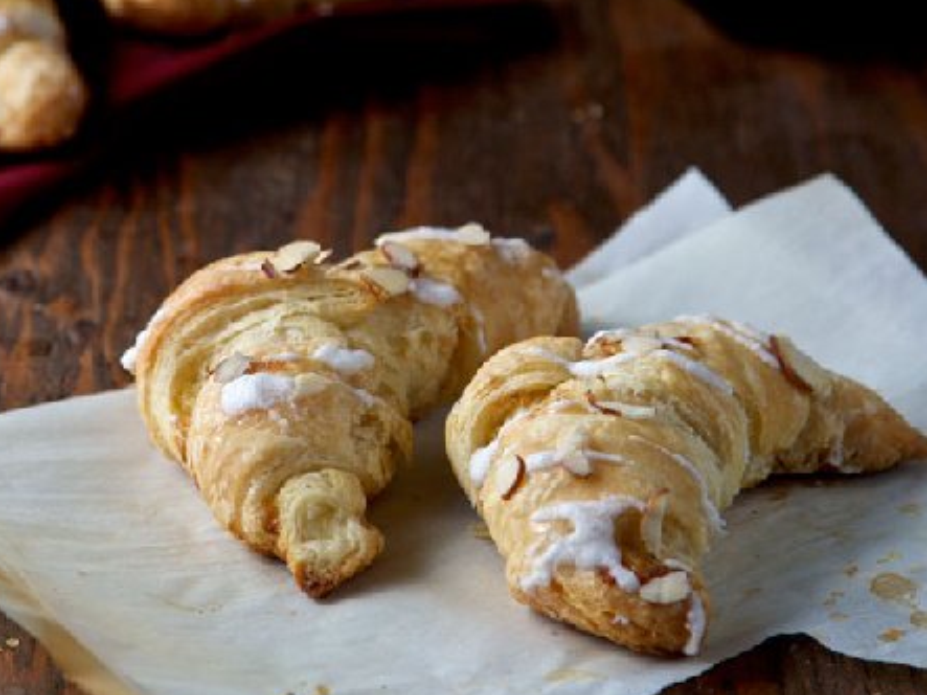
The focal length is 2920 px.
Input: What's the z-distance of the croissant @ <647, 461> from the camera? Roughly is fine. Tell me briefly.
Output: Close to 70 cm.
